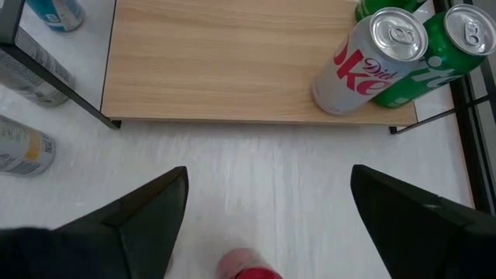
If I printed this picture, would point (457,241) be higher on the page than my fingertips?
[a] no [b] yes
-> a
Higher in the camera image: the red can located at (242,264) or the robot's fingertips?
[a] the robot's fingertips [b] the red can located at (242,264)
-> a
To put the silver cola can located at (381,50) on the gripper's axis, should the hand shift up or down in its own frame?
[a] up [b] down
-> a
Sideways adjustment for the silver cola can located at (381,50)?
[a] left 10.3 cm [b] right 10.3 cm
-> b
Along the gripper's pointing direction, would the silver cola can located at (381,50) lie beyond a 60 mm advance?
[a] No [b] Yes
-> b
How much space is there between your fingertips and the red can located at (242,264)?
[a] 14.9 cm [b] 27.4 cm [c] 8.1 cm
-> a
